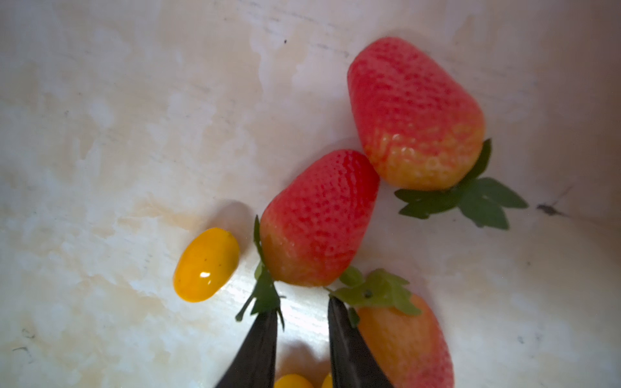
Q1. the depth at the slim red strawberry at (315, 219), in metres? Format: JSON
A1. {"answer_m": 0.085}

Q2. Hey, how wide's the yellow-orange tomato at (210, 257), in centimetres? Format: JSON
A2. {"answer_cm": 2.3}

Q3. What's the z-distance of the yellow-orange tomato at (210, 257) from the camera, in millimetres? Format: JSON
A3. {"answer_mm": 98}

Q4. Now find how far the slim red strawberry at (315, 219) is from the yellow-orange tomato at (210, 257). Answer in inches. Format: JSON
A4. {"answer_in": 2.0}

